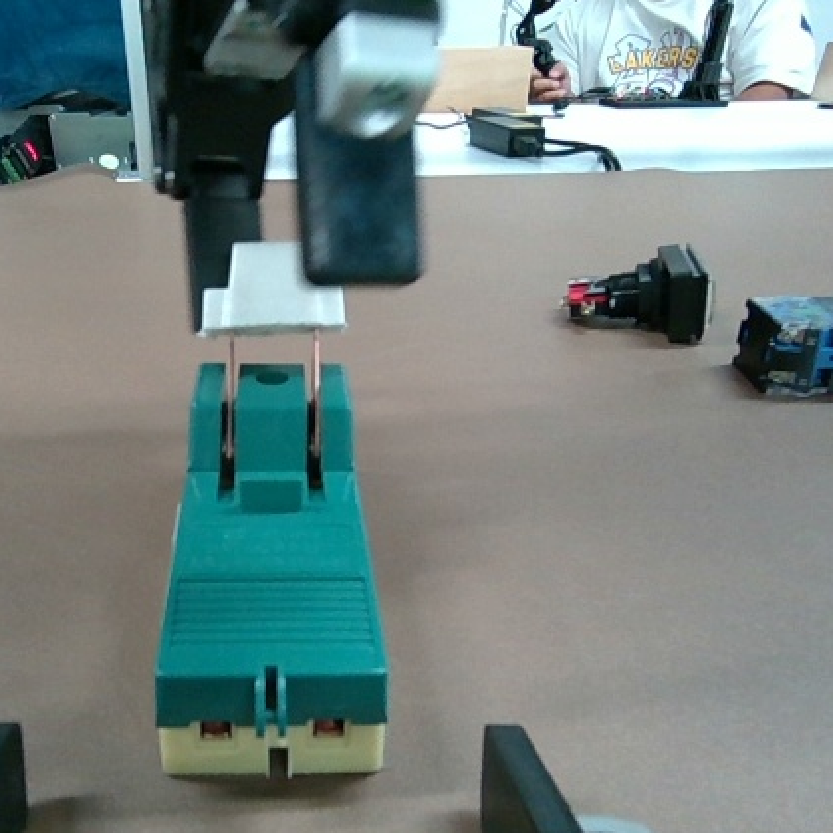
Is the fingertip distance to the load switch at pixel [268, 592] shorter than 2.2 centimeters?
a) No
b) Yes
a
